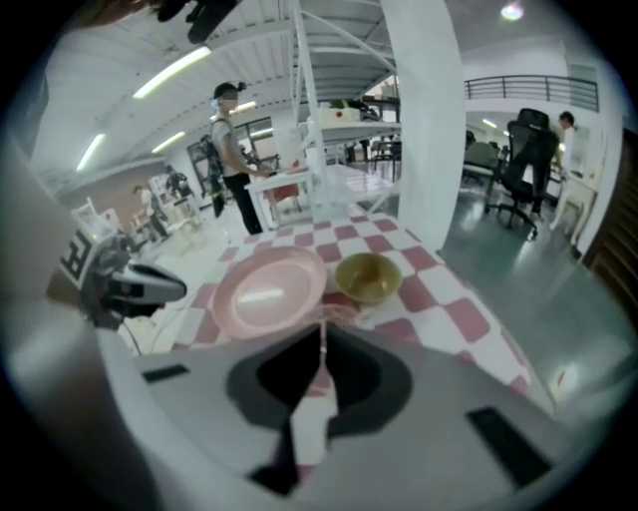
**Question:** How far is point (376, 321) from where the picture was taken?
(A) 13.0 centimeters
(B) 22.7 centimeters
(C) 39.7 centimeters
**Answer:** B

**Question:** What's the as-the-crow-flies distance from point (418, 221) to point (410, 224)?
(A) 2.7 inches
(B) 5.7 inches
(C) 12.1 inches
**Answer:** A

